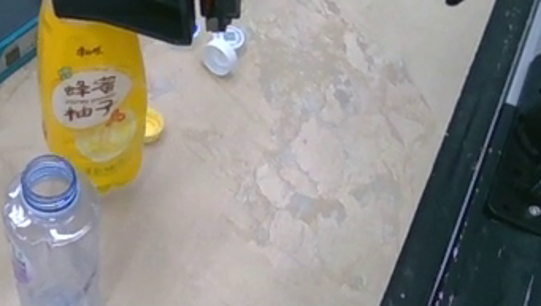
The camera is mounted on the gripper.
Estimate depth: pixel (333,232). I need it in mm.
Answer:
575
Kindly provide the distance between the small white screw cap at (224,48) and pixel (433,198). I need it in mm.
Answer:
225
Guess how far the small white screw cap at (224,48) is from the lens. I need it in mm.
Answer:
638
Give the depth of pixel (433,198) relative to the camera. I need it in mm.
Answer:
615
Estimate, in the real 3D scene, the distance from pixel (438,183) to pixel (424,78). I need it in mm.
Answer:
117
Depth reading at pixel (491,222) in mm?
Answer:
608
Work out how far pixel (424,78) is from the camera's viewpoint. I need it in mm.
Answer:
692
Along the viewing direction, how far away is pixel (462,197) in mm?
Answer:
621
